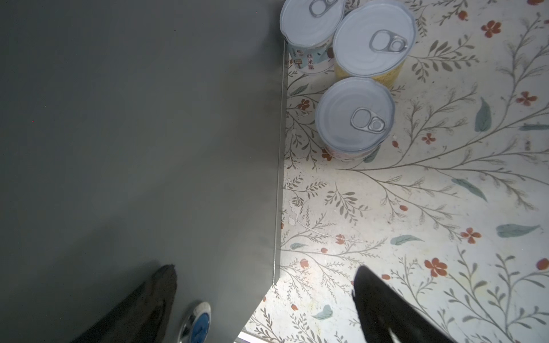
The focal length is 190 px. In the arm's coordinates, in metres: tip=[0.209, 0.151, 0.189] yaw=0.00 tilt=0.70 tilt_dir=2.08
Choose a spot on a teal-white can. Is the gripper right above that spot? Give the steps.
Teal-white can: at (309, 18)
Where the gripper would land: (313, 224)
Error right in the picture ~ 0.015 m, after correcting for the viewing angle (in raw pixels, the point is left of the landing spot)
Error up in the picture ~ 0.226 m
Picture right, in the arm's axes = (cos(yaw), sin(yaw)) = (cos(0.00), sin(0.00)) = (1.000, 0.000)
Picture up, in the arm's axes = (-sin(yaw), cos(yaw)) = (0.000, 1.000)
Move = error right * picture right + error up * picture up = 0.015 * (1.000, 0.000) + 0.226 * (0.000, 1.000) = (0.015, 0.226) m
Target = tip + move = (0.209, 0.151) + (0.015, 0.226) = (0.224, 0.377) m
Length of the move = sqrt(0.015**2 + 0.226**2) = 0.226 m
Lined up (within 0.02 m)? 0.226 >= 0.02, so no
